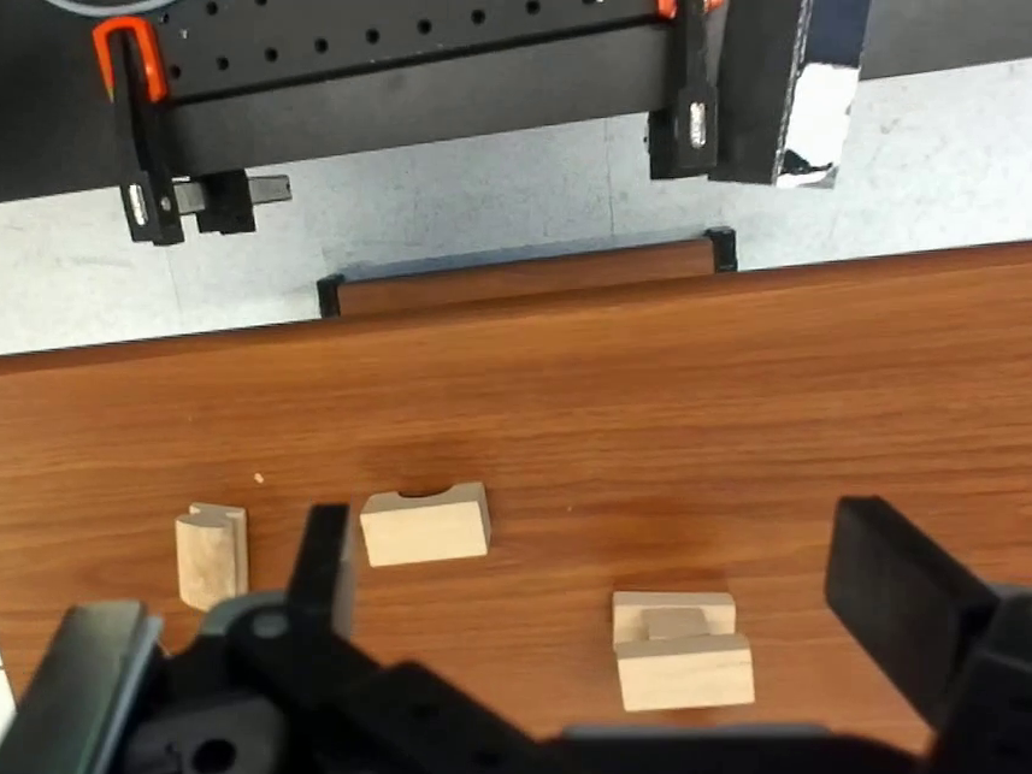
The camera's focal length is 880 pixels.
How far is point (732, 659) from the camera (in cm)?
41.1
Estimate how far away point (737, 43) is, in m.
0.411
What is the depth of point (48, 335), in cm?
133.8
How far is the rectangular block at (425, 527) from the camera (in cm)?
46.1
